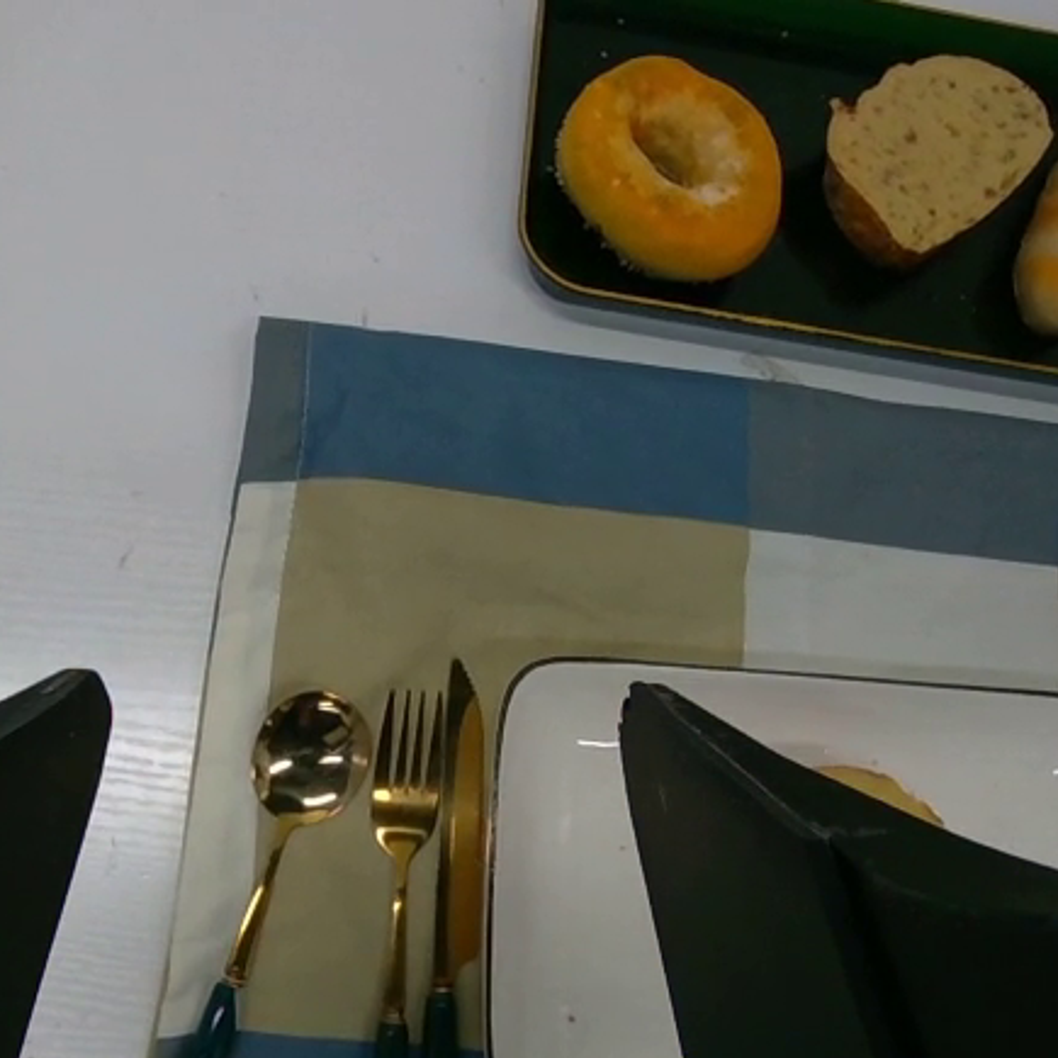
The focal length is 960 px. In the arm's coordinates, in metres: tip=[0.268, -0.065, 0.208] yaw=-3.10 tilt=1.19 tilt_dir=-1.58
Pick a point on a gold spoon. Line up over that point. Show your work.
Gold spoon: pixel (312, 743)
Spot straight below the gripper: (308, 801)
Error right in the picture ≈ 0.001 m
Error up in the picture ≈ 0.020 m
Picture right, in the arm's axes = (cos(yaw), sin(yaw)) = (cos(-3.10), sin(-3.10)) = (-0.999, -0.042)
Picture up, in the arm's axes = (-sin(yaw), cos(yaw)) = (0.042, -0.999)
Move = error right × picture right + error up × picture up = 0.001 × (-0.999, -0.042) + 0.020 × (0.042, -0.999) = (0.000, -0.020) m
Goal = tip + move = (0.268, -0.065) + (0.000, -0.020) = (0.268, -0.085) m
Distance to move = √(0.000² + (-0.020)²) = 0.02000 m
Lined up already (within 0.02 m)? 0.02000 ≥ 0.02, so no
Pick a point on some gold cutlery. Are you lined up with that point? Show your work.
Gold cutlery: pixel (409, 755)
Spot straight below the gripper: (308, 801)
Error right in the picture ≈ 0.036 m
Error up in the picture ≈ 0.018 m
Picture right, in the arm's axes = (cos(yaw), sin(yaw)) = (cos(-3.10), sin(-3.10)) = (-0.999, -0.042)
Picture up, in the arm's axes = (-sin(yaw), cos(yaw)) = (0.042, -0.999)
Move = error right × picture right + error up × picture up = 0.036 × (-0.999, -0.042) + 0.018 × (0.042, -0.999) = (-0.035, -0.019) m
Goal = tip + move = (0.268, -0.065) + (-0.035, -0.019) = (0.233, -0.084) m
Distance to move = √((-0.035)² + (-0.019)²) = 0.040 m
Lined up (within 0.02 m)? 0.040 ≥ 0.02, so no
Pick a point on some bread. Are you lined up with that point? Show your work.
Bread: pixel (935, 147)
Spot straight below the gripper: (308, 801)
Error right in the picture ≈ 0.258 m
Error up in the picture ≈ 0.281 m
Picture right, in the arm's axes = (cos(yaw), sin(yaw)) = (cos(-3.10), sin(-3.10)) = (-0.999, -0.042)
Picture up, in the arm's axes = (-sin(yaw), cos(yaw)) = (0.042, -0.999)
Move = error right × picture right + error up × picture up = 0.258 × (-0.999, -0.042) + 0.281 × (0.042, -0.999) = (-0.246, -0.292) m
Goal = tip + move = (0.268, -0.065) + (-0.246, -0.292) = (0.022, -0.357) m
Distance to move = √((-0.246)² + (-0.292)²) = 0.382 m
Lined up (within 0.02 m)? 0.382 ≥ 0.02, so no
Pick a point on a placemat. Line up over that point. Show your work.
Placemat: pixel (507, 509)
Spot straight below the gripper: (308, 801)
Error right in the picture ≈ 0.071 m
Error up in the picture ≈ 0.109 m
Picture right, in the arm's axes = (cos(yaw), sin(yaw)) = (cos(-3.10), sin(-3.10)) = (-0.999, -0.042)
Picture up, in the arm's axes = (-sin(yaw), cos(yaw)) = (0.042, -0.999)
Move = error right × picture right + error up × picture up = 0.071 × (-0.999, -0.042) + 0.109 × (0.042, -0.999) = (-0.066, -0.112) m
Goal = tip + move = (0.268, -0.065) + (-0.066, -0.112) = (0.202, -0.177) m
Distance to move = √((-0.066)² + (-0.112)²) = 0.130 m
Lined up already (within 0.02 m)? 0.130 ≥ 0.02, so no
